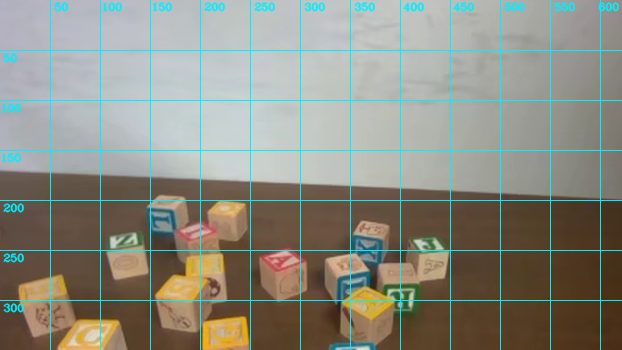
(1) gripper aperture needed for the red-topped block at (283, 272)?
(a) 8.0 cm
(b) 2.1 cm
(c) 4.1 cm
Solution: c
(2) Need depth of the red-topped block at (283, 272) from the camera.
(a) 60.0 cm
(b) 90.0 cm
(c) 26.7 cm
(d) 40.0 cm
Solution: d
